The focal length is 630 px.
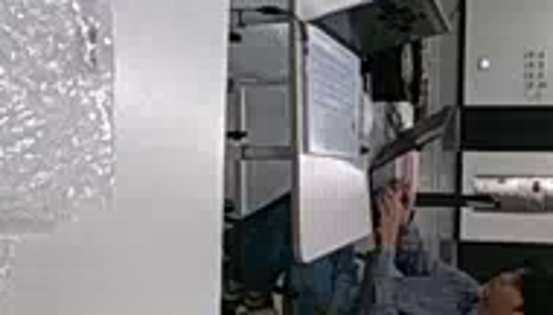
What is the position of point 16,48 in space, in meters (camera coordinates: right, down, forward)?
(-0.134, -0.056, 0.374)

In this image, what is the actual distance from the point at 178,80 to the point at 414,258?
155.5 cm

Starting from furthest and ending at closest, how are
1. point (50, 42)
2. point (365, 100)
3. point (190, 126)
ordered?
1. point (365, 100)
2. point (190, 126)
3. point (50, 42)

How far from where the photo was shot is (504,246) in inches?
287.15

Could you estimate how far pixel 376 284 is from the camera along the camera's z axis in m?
1.759

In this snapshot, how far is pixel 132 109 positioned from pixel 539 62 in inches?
295.84

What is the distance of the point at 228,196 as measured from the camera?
2.403 metres

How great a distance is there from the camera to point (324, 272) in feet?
6.186

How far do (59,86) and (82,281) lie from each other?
5.41 inches

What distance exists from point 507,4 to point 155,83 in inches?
298.74

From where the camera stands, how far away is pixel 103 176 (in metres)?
0.432

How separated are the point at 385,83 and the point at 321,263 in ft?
1.902

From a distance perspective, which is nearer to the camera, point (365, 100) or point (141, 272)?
point (141, 272)

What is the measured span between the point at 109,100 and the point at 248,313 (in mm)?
1266

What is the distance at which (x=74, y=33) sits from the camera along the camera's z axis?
1.340 feet

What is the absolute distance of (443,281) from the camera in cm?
188.0

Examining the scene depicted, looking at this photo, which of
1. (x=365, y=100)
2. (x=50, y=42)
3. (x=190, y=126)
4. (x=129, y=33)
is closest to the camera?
(x=50, y=42)

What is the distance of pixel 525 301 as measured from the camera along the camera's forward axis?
1.685 m

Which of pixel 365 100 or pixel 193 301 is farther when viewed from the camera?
pixel 365 100

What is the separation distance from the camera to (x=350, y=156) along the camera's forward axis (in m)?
1.461

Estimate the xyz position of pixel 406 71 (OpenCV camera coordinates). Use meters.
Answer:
(0.335, -0.221, 1.621)

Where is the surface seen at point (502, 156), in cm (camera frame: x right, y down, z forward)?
(270.7, -3.3, 731.1)

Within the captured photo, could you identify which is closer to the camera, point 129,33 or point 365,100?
point 129,33
